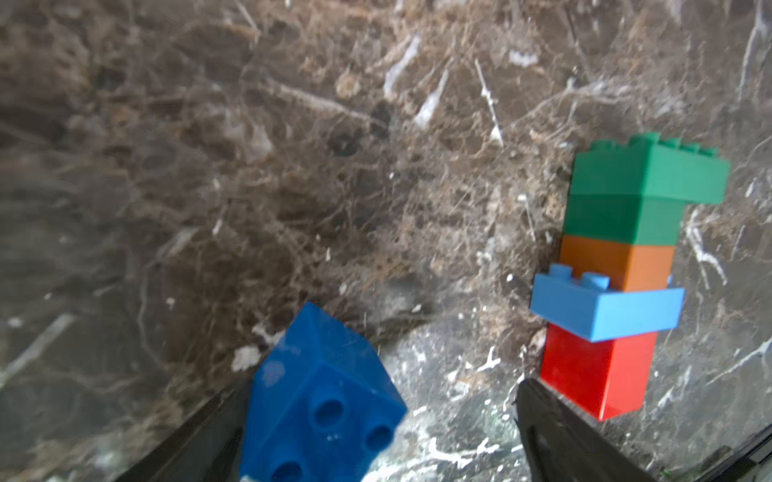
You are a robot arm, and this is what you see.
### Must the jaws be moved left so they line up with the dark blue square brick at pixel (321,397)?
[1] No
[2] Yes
[2] Yes

